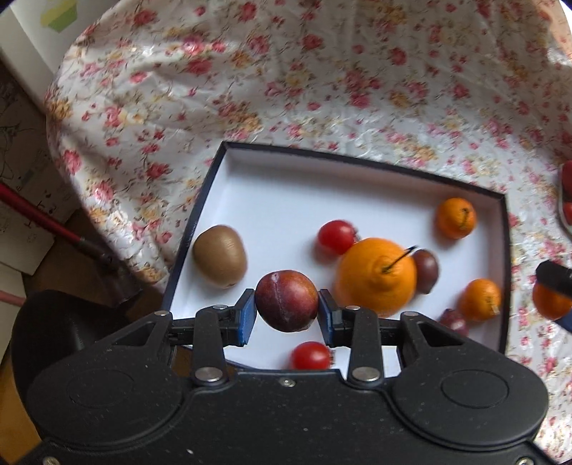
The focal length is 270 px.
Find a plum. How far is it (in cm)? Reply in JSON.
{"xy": [285, 296], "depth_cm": 13.5}
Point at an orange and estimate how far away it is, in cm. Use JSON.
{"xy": [364, 278], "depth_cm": 18.7}
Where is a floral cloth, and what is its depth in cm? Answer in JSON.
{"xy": [459, 89], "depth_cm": 28.9}
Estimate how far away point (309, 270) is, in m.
0.253
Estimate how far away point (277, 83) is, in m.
0.313
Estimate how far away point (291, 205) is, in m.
0.280
